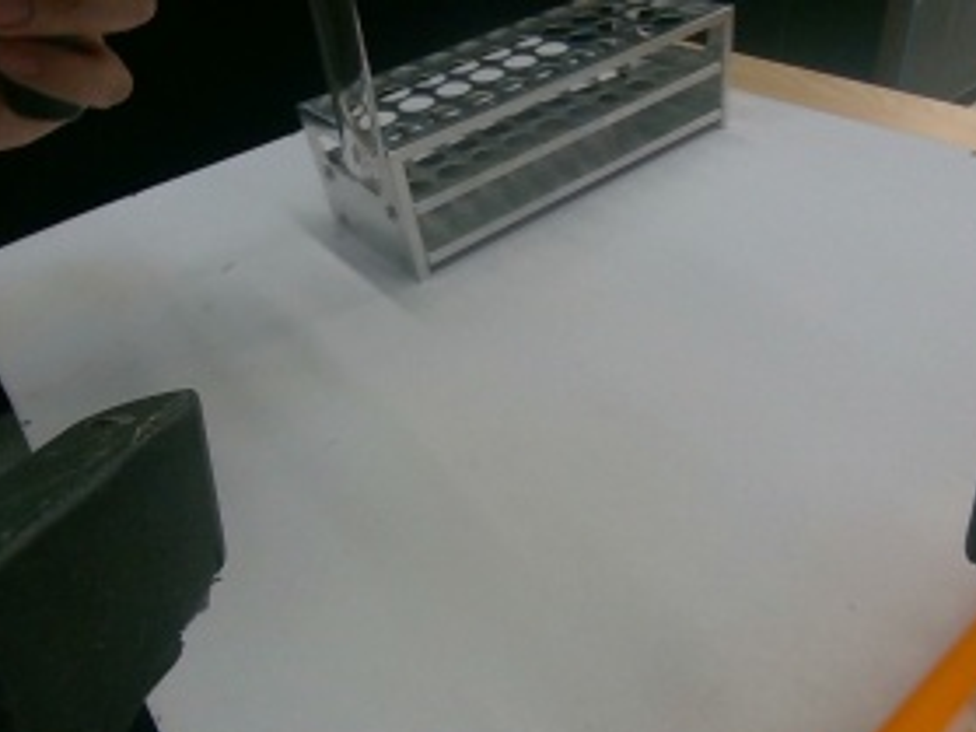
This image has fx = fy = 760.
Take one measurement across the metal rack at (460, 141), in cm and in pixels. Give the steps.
Actual span ≈ 23.4 cm
Opposite edges: (309, 140), (691, 135)
Span in the image = √((691 − 309)² + (140 − 135)²) = 382 px
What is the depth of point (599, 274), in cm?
39.2
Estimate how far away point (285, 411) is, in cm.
34.4
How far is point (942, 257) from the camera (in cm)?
37.0
